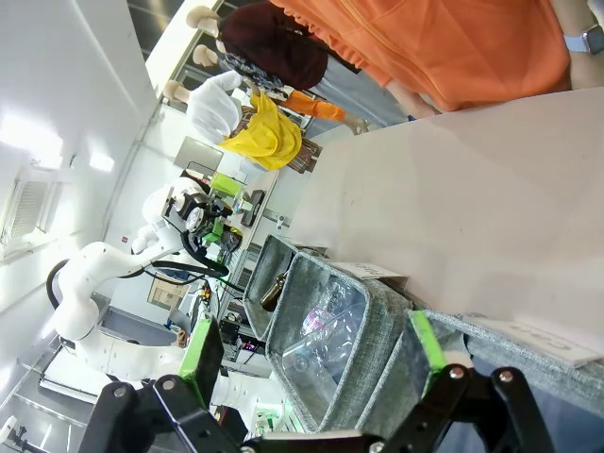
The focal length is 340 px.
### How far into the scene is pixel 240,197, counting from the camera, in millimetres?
2855 millimetres

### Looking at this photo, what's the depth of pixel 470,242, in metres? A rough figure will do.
0.41 metres

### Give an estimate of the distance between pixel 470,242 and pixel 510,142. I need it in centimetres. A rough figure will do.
15 centimetres

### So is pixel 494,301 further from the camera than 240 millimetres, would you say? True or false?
True

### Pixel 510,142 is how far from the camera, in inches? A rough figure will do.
15 inches

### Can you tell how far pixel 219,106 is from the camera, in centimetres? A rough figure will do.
228 centimetres

